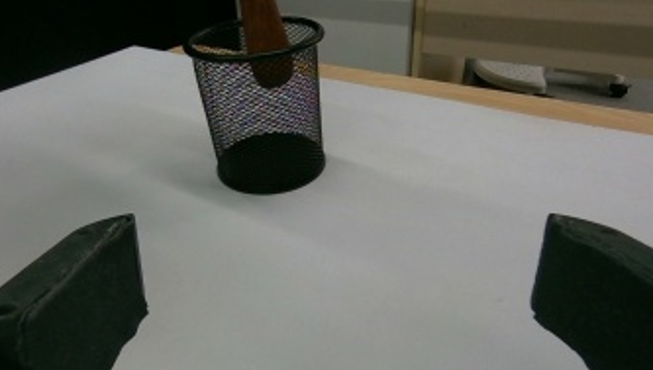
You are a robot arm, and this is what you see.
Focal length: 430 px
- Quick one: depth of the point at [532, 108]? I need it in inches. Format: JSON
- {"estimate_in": 16.9}
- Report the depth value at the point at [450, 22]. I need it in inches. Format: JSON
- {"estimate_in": 56.0}
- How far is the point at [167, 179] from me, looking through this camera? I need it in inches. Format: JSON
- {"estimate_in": 12.5}
